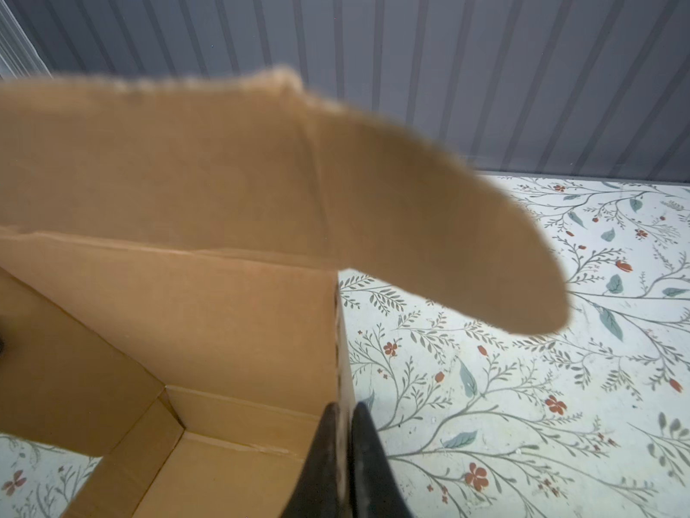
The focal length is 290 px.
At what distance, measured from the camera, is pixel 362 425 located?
0.08 metres

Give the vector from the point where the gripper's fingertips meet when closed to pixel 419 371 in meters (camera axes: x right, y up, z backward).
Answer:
(0.066, -0.045, -0.168)

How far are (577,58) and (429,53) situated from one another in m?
0.19

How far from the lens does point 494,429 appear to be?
0.23 metres

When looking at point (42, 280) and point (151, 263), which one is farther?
point (42, 280)

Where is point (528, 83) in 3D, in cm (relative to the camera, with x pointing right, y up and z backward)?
(25.8, 22.9, -39.7)

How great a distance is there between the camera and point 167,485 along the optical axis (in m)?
0.20

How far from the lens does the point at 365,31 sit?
15.29 inches

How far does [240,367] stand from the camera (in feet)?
0.42

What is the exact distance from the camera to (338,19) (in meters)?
0.39

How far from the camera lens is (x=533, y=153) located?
0.46 m

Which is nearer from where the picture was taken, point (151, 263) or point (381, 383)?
point (151, 263)

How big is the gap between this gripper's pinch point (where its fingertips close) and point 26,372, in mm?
130

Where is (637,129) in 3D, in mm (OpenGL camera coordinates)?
(427, 175, -412)

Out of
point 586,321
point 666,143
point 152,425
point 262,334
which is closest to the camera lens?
point 262,334

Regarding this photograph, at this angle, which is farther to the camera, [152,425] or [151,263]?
[152,425]

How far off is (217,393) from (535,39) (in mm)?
501

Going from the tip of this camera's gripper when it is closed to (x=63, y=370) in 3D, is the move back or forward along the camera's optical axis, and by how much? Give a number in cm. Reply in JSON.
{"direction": "forward", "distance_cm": 3.4}

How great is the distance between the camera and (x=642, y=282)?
0.32m

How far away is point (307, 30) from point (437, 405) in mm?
459

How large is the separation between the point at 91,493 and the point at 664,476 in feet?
1.22

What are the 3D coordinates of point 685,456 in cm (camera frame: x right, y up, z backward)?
(25.3, -13.7, -21.4)

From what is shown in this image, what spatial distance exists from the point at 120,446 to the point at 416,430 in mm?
197

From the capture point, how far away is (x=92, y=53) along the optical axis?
1.567ft

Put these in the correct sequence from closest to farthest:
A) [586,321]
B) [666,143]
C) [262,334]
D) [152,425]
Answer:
[262,334], [152,425], [586,321], [666,143]

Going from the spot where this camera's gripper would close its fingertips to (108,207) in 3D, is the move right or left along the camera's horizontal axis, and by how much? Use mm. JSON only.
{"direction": "left", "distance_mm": 48}

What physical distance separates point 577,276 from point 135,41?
695mm
